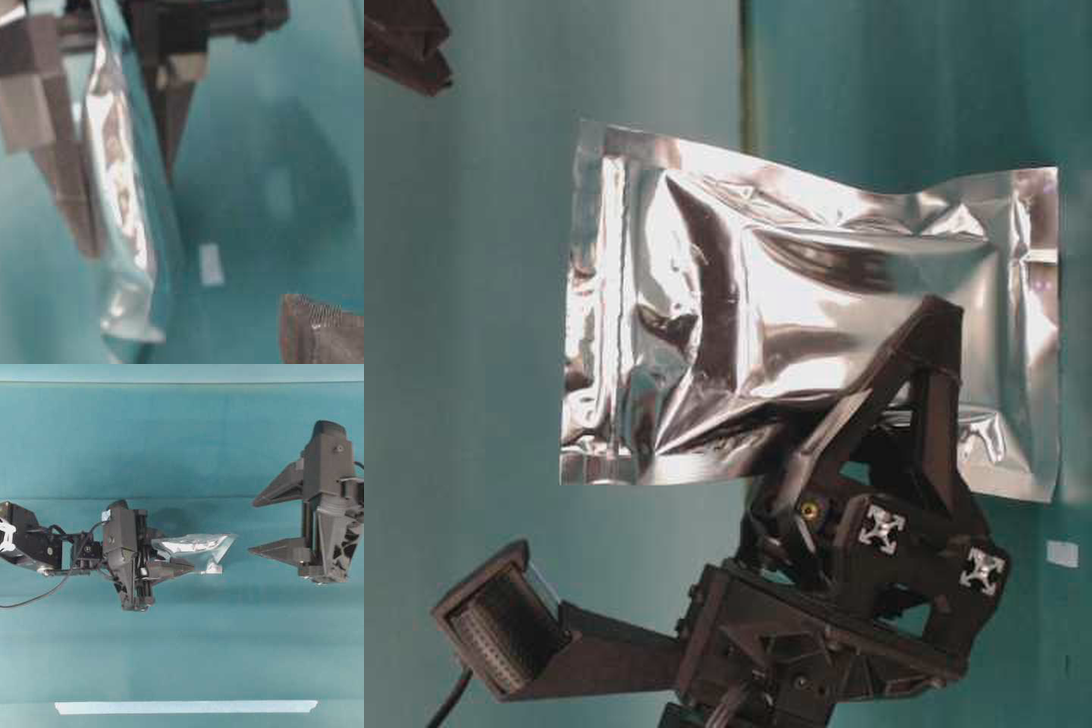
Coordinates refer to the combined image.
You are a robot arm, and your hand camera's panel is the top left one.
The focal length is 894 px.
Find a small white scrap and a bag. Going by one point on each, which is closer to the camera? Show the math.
Small white scrap: pixel (212, 265), depth ≈ 39.6 cm
Bag: pixel (124, 217), depth ≈ 26.4 cm
Comparison: 26.4 < 39.6
Closer to the camera: bag
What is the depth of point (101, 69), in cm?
27.4
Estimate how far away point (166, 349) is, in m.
0.385
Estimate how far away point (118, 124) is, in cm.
26.9
